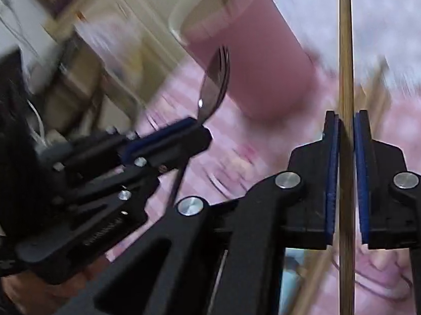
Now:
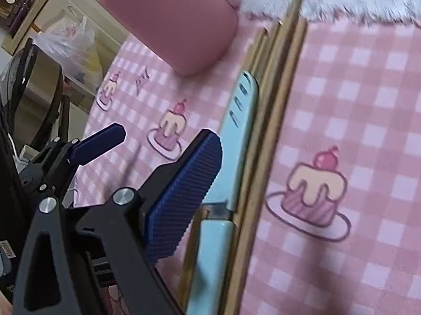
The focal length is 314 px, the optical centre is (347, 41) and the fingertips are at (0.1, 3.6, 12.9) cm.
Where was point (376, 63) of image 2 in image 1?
out of view
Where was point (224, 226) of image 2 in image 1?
[291, 278]
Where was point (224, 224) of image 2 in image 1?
[291, 275]
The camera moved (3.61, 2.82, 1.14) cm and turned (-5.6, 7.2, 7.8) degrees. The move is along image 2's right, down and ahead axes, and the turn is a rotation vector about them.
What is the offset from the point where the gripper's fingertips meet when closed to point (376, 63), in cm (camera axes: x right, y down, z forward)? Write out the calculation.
Match in image 1: out of view, so can't triangulate
Depth ~ 19.4 cm
Right of the camera = (x - centre x) * depth / focal length = (376 - 347) * 19.4 / 314 = 1.8 cm
Down from the camera = (y - centre y) * depth / focal length = (63 - 41) * 19.4 / 314 = 1.4 cm
From the fingertips = (right, down, depth) - fingertips = (1.8, 1.4, 19.4) - (0.1, 3.6, 12.9) = (1.7, -2.2, 6.5) cm
Would the fingertips close on that exact spot? no
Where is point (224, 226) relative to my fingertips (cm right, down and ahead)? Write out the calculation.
Match in image 1: (291, 278)
Lens distortion: too large to triangulate
Depth ~ 14.9 cm
Right of the camera ~ -7.2 cm
Down from the camera ~ 10.8 cm
From the fingertips = (right, down, depth) - fingertips = (-7.2, 10.8, 14.9) - (0.1, 3.6, 12.9) = (-7.3, 7.2, 2.0) cm
Would the fingertips close on that exact spot? no
